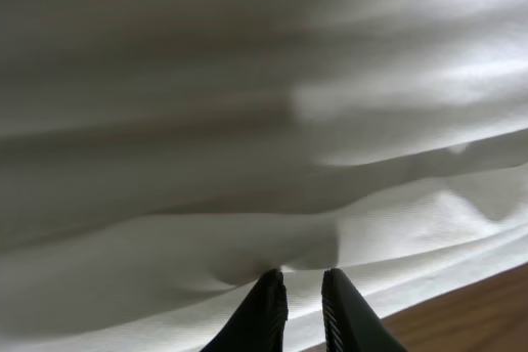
Question: Compute the lateral displacement of the white fabric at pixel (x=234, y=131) from the center of the fingertips.
Answer: left: 17 mm

Question: Tool tip moves 25 mm along its heading. Still short of the white fabric afterwards? Reply YES or NO.
Answer: NO

